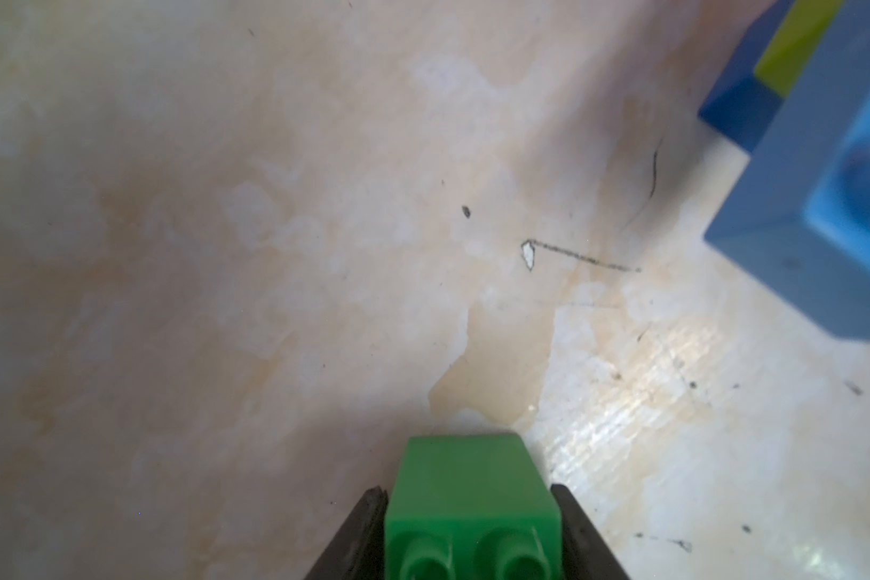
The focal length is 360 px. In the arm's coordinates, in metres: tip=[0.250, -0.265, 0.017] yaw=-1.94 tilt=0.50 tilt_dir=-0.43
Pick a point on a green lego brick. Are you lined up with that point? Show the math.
Green lego brick: pixel (472, 517)
Spot straight below the gripper: (461, 509)
Gap right in the picture ≈ 0.001 m
Gap up in the picture ≈ 0.013 m (as if seen from straight overhead; perspective puts the point's pixel below the landing spot)
Picture right, in the arm's axes = (cos(yaw), sin(yaw)) = (cos(-1.94), sin(-1.94)) = (-0.361, -0.933)
Picture up, in the arm's axes = (-sin(yaw), cos(yaw)) = (0.933, -0.361)
Move = gap right × picture right + gap up × picture up = 0.001 × (-0.361, -0.933) + 0.013 × (0.933, -0.361) = (0.012, -0.006) m
Goal = tip + move = (0.250, -0.265) + (0.012, -0.006) = (0.262, -0.271) m
Length of the move = √(0.012² + (-0.006)²) = 0.013 m
Lined up (within 0.02 m)? 0.013 < 0.02, so yes
